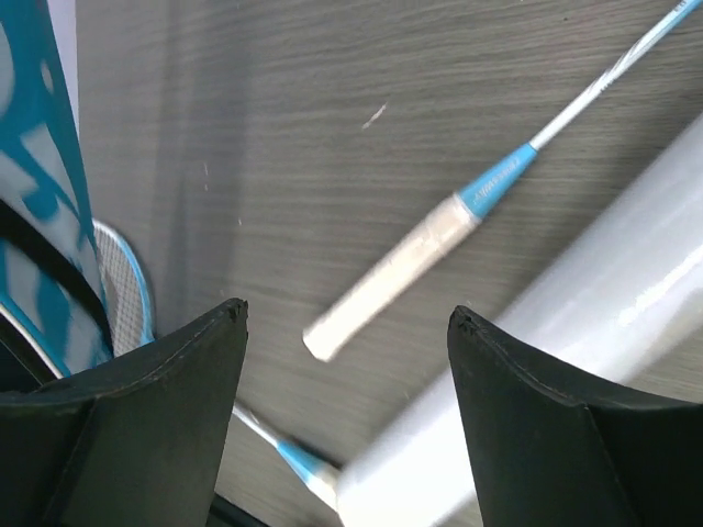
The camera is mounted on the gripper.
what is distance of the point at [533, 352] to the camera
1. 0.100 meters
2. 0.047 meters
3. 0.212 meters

1

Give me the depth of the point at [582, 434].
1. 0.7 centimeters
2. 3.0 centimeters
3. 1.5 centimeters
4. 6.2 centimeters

4

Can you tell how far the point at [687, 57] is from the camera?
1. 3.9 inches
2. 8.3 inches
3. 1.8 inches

2

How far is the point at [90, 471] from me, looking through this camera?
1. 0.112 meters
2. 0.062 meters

2

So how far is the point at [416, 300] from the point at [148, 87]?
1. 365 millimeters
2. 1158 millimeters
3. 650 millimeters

1

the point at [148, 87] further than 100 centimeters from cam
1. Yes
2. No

2

